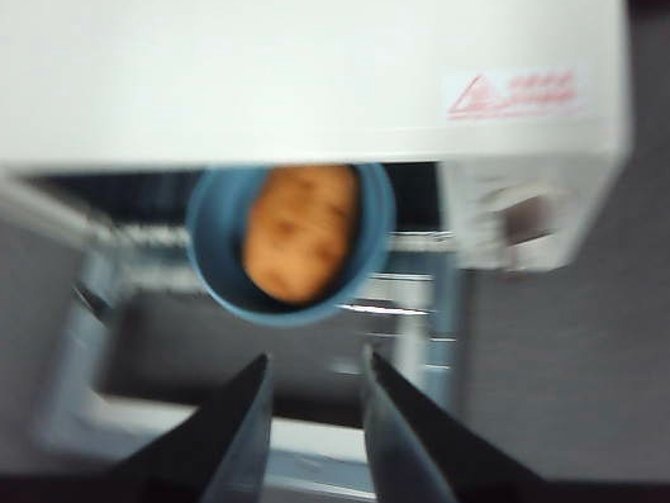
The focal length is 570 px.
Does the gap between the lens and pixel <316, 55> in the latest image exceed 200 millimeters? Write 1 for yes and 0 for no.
1
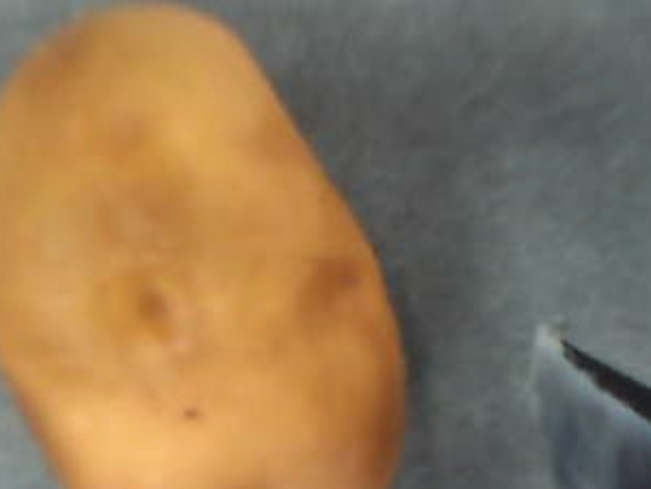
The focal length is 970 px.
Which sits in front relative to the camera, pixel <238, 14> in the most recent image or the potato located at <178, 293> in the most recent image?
potato located at <178, 293> in the most recent image
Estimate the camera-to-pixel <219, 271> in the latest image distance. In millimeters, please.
134
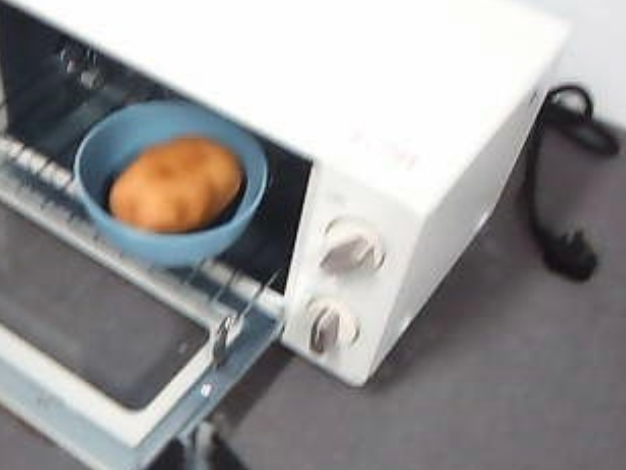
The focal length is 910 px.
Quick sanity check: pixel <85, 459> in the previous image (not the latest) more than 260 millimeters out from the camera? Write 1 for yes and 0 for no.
0
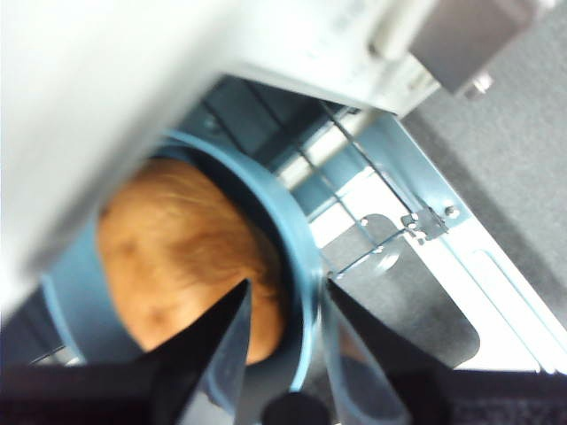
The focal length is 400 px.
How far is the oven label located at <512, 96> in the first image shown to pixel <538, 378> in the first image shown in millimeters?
230
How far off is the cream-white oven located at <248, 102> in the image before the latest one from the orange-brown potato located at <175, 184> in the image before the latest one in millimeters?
72
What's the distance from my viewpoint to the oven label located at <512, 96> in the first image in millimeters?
239
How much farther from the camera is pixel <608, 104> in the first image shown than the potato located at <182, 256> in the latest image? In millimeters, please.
97
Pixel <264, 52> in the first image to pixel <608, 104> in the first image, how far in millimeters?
152
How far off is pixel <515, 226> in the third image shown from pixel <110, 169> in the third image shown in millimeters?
356
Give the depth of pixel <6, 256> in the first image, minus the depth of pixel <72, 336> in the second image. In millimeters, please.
388
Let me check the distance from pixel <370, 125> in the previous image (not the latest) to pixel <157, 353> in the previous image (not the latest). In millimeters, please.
234
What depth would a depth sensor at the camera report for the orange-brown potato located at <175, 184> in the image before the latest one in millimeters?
548
